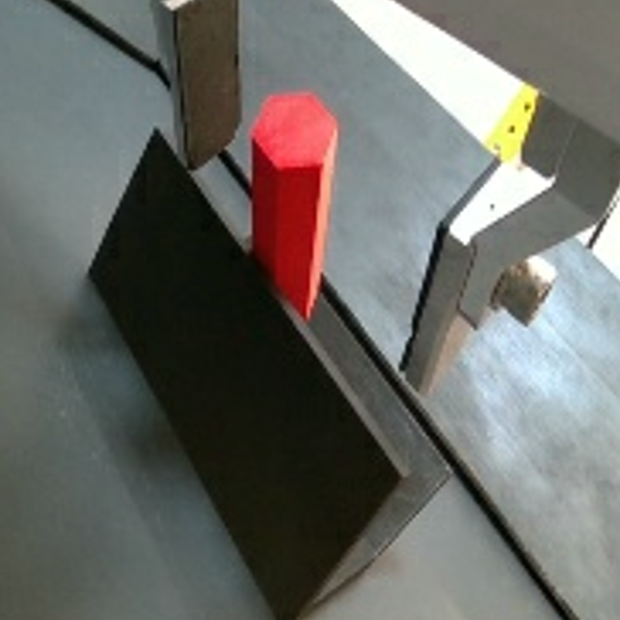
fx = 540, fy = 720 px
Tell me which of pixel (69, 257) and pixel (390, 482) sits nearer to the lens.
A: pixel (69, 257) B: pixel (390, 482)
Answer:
B
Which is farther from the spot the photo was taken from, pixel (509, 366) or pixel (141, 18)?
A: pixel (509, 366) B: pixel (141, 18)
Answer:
B
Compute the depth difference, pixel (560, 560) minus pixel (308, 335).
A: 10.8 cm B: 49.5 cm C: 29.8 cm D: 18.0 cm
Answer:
D
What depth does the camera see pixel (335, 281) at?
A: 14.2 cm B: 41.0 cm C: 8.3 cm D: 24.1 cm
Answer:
B
